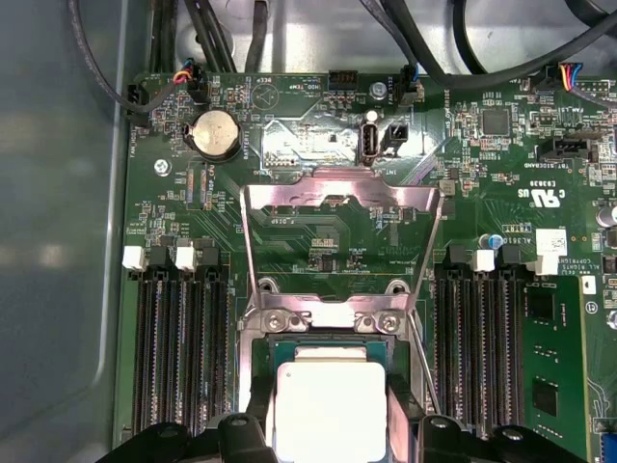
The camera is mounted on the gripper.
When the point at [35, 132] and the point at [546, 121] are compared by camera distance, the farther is the point at [546, 121].
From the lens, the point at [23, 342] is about 11.3 cm away.
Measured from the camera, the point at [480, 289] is 15.7 cm away.
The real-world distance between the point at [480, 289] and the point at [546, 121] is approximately 8.2 cm.
